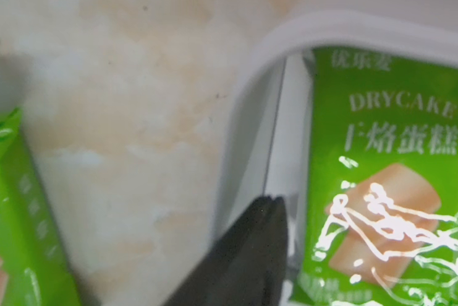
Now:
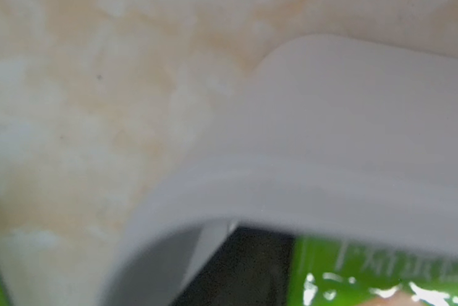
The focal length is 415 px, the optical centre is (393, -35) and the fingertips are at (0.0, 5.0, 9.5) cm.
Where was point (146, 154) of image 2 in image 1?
[183, 78]
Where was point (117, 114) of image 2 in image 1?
[159, 41]
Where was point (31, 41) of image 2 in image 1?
out of view
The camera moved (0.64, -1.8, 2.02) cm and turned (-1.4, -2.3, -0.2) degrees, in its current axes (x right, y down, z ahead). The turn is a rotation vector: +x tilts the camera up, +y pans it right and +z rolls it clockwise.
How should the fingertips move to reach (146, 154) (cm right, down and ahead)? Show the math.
In image 1: (183, 78)
Lens distortion: small
With the camera's turn undone = (183, 78) rotated by (1.4, 2.3, 0.2) degrees = (204, 64)
Disparity in y = 64 - 154 = -90 px
Pixels from centre = 64 - (-35) = 99 px
Depth = (focal length × move down - pixels from centre × move ahead) / disparity = (415 × (-1.8) - 99 × 2.02) / (-90) = (-747 - 199.98) / (-90) = -946.98 / (-90) = 10.5 cm
Right of the camera ≈ -6.3 cm
Down from the camera ≈ 4.5 cm
From the fingertips = (right, down, depth) - fingertips = (-6.3, 4.5, 10.5) - (0.0, 5.0, 9.5) = (-6.3, -0.5, 1.0) cm
Between the fingers? no
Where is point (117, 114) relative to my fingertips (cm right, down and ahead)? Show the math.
In image 1: (159, 41)
Lens distortion: small
With the camera's turn undone = (159, 41) rotated by (1.4, 2.3, 0.2) degrees = (181, 28)
Disparity in y = 28 - 114 = -86 px
Pixels from centre = 28 - (-35) = 63 px
Depth = (focal length × move down - pixels from centre × move ahead) / disparity = (415 × (-1.8) - 63 × 2.02) / (-86) = (-747 - 127.26) / (-86) = -874.26 / (-86) = 10.2 cm
Right of the camera ≈ -6.8 cm
Down from the camera ≈ 3.4 cm
From the fingertips = (right, down, depth) - fingertips = (-6.8, 3.4, 10.2) - (0.0, 5.0, 9.5) = (-6.8, -1.6, 0.7) cm
Between the fingers? no
